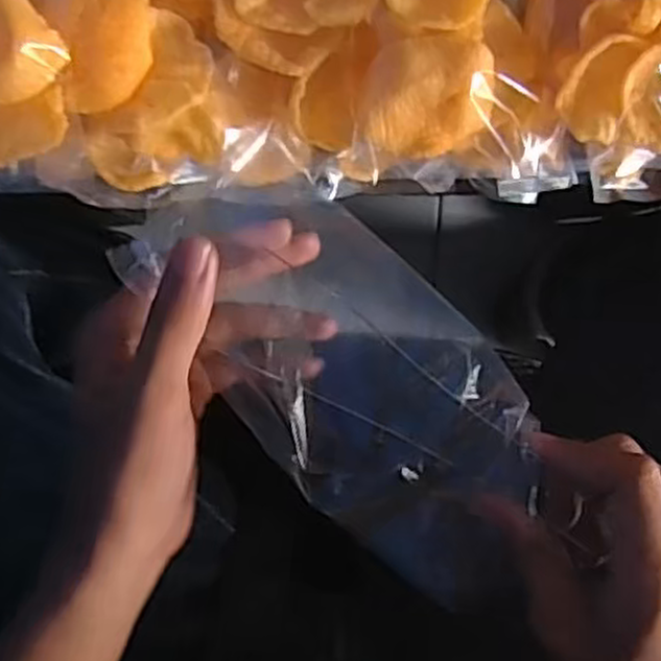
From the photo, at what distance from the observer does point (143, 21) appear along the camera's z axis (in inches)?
13.90

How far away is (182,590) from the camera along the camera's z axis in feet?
1.42

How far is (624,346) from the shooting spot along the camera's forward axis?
0.66 m

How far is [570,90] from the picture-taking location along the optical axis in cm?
36.1

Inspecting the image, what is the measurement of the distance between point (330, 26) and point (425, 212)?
51.5 cm

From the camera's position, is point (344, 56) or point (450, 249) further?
point (450, 249)

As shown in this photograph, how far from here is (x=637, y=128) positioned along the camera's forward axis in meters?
0.36

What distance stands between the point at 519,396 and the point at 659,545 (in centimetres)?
7.3

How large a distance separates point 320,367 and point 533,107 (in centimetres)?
16.0

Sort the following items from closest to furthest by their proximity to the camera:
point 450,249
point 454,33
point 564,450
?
point 564,450 → point 454,33 → point 450,249

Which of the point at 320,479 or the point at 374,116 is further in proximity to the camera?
the point at 374,116

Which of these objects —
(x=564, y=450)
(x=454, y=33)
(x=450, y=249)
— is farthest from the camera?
(x=450, y=249)

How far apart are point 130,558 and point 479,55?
254 millimetres

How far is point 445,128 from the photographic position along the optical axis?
362 mm

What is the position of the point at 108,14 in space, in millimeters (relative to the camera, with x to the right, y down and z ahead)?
(-93, -135, 346)

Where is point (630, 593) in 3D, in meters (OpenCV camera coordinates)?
(0.105, 0.092, 0.276)

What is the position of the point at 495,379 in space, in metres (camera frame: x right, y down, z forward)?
(0.066, 0.019, 0.315)

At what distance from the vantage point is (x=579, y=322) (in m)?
0.72

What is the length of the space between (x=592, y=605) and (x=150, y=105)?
27.3 cm

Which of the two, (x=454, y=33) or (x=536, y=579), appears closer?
(x=536, y=579)

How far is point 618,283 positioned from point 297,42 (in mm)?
420

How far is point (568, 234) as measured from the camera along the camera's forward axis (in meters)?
0.72

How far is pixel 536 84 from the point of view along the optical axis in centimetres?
36.9
